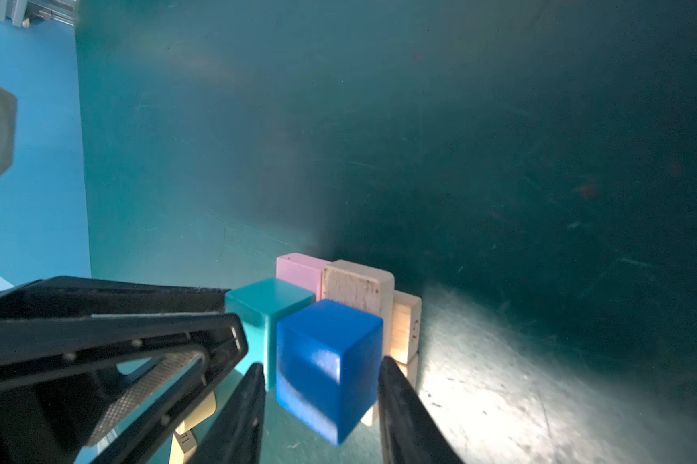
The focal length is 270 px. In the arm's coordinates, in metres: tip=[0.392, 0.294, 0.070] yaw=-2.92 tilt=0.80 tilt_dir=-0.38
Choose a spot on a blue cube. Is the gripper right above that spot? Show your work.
Blue cube: pixel (323, 358)
Spot straight below the gripper: (311, 376)
Error right in the picture ~ 0.008 m
Error up in the picture ~ 0.009 m
Picture right, in the arm's axes = (cos(yaw), sin(yaw)) = (cos(-2.92), sin(-2.92)) = (-0.976, -0.220)
Picture up, in the arm's axes = (-sin(yaw), cos(yaw)) = (0.220, -0.976)
Move = error right * picture right + error up * picture up = 0.008 * (-0.976, -0.220) + 0.009 * (0.220, -0.976) = (-0.006, -0.011) m
Target = tip + move = (0.392, 0.294) + (-0.006, -0.011) = (0.386, 0.283) m
Distance to move = sqrt((-0.006)**2 + (-0.011)**2) = 0.013 m
Lined up (within 0.02 m)? 0.013 < 0.02, so yes
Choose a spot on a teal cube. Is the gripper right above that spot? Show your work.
Teal cube: pixel (263, 304)
Spot straight below the gripper: (311, 376)
Error right in the picture ~ -0.026 m
Error up in the picture ~ 0.017 m
Picture right, in the arm's axes = (cos(yaw), sin(yaw)) = (cos(-2.92), sin(-2.92)) = (-0.976, -0.220)
Picture up, in the arm's axes = (-sin(yaw), cos(yaw)) = (0.220, -0.976)
Move = error right * picture right + error up * picture up = -0.026 * (-0.976, -0.220) + 0.017 * (0.220, -0.976) = (0.029, -0.011) m
Target = tip + move = (0.392, 0.294) + (0.029, -0.011) = (0.421, 0.283) m
Distance to move = sqrt(0.029**2 + (-0.011)**2) = 0.031 m
Lined up (within 0.02 m)? 0.031 >= 0.02, so no
